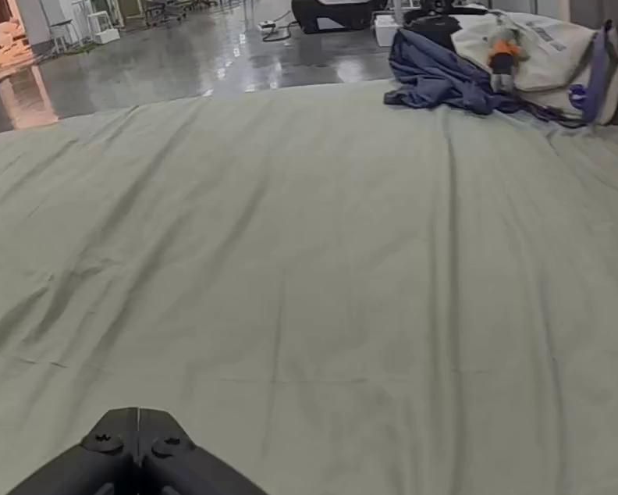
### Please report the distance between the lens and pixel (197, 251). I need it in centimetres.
48.9 cm

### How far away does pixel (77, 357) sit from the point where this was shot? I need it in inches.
14.1 in

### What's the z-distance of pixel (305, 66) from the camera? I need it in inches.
115.6 in

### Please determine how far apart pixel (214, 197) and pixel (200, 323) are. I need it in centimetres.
23.6 cm

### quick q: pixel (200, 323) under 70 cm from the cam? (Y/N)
Y

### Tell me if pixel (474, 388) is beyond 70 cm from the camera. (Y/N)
N

